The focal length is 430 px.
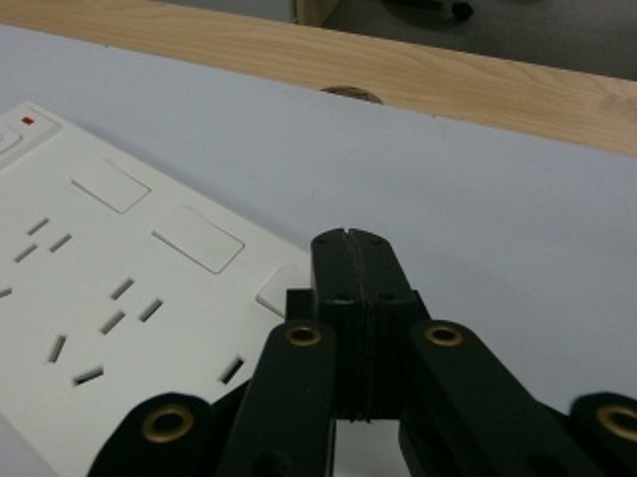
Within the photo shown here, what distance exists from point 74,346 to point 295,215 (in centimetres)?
9.1

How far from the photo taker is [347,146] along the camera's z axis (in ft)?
0.654

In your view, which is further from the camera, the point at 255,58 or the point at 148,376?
the point at 255,58

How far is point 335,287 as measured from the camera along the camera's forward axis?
83 millimetres

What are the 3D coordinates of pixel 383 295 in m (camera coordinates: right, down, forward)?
(0.012, 0.011, 0.081)

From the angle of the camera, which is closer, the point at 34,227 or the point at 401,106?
the point at 34,227

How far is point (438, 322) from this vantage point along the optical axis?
0.075 metres

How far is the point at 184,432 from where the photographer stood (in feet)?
0.181

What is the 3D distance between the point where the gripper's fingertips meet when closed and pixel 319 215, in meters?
0.065

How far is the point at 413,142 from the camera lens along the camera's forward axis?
0.200m

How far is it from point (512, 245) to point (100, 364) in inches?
5.67

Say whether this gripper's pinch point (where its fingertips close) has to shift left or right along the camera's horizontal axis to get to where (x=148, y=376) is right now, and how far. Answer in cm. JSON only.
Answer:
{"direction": "left", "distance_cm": 5.0}

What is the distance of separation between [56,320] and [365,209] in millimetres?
115

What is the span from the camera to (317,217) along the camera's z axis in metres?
0.175

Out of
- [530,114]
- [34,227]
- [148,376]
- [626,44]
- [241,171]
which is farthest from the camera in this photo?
[626,44]

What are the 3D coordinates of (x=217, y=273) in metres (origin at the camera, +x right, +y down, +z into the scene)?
(-0.030, 0.010, 0.130)

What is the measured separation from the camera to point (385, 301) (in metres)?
0.079

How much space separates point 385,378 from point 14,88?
0.869 ft

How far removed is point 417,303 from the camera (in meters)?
0.079

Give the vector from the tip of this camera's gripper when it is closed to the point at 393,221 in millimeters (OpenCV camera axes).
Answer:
(23, -13, 60)

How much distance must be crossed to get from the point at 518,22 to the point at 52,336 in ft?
5.746

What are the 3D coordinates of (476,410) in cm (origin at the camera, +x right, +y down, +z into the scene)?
(2.0, 2.2, 5.5)

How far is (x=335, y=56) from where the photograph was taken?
0.285 meters

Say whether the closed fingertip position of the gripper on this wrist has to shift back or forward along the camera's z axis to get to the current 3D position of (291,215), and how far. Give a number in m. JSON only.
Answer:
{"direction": "forward", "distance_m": 0.063}

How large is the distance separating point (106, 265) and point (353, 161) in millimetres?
110

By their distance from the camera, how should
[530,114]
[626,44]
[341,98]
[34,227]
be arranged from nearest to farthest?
[34,227] < [341,98] < [530,114] < [626,44]

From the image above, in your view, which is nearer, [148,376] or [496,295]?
[148,376]
